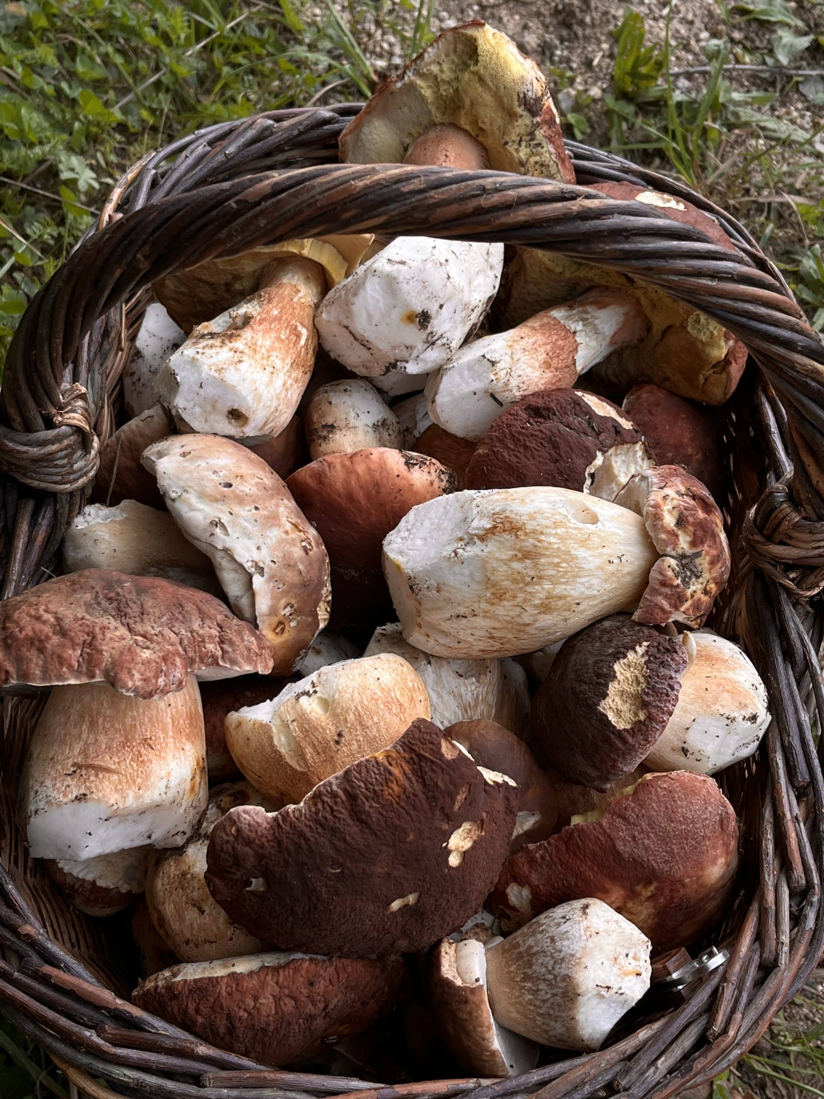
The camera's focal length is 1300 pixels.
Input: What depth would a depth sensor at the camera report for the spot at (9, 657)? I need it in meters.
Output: 0.468
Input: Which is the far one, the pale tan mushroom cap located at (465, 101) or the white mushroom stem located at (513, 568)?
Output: pale tan mushroom cap
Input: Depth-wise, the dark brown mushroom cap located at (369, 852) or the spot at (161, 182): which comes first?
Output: dark brown mushroom cap located at (369, 852)
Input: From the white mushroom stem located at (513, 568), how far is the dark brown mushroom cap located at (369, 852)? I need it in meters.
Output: 0.131
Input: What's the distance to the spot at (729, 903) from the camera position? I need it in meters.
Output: 0.543
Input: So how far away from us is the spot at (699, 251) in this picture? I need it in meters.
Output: 0.496
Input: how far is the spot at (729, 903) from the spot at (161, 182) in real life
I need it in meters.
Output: 0.414
